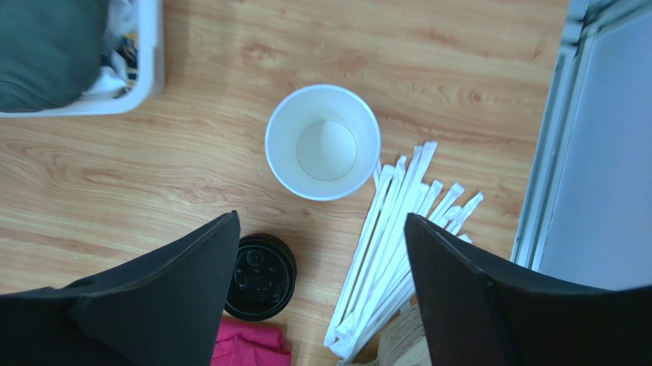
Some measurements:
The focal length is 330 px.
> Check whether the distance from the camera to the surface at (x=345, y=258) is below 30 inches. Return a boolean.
True
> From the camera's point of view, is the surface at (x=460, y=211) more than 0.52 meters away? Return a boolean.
False
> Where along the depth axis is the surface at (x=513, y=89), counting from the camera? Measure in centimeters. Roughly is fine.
40 centimeters.
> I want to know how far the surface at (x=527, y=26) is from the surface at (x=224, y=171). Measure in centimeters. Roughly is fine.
42 centimeters.
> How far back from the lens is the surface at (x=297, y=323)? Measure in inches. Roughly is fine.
16 inches.
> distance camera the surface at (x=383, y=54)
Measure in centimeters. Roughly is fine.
40 centimeters.
